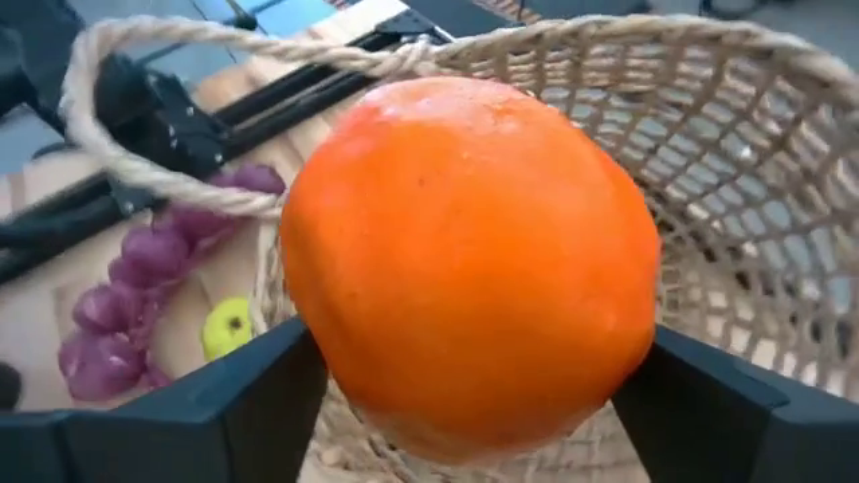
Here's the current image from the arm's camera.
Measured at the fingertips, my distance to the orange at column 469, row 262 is 1.8 in.
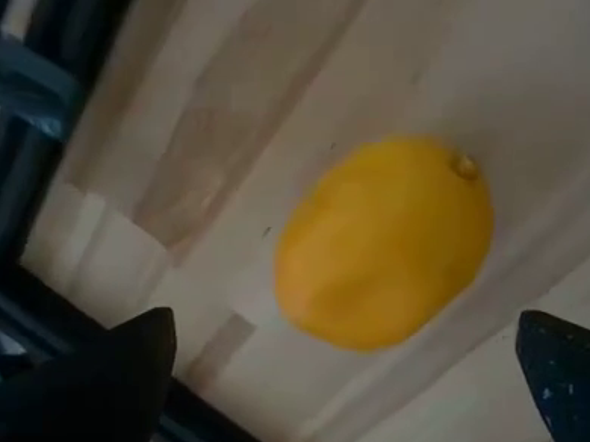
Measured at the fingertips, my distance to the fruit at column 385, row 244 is 1.1 in.
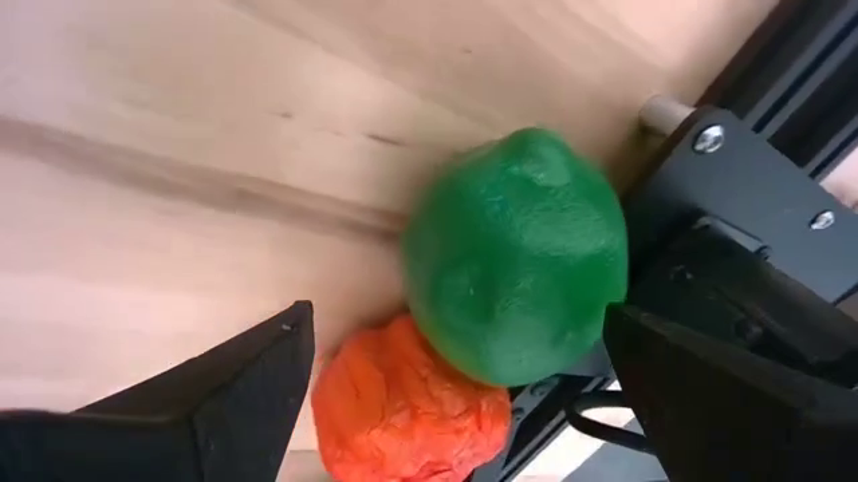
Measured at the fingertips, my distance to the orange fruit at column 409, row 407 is 2.4 in.
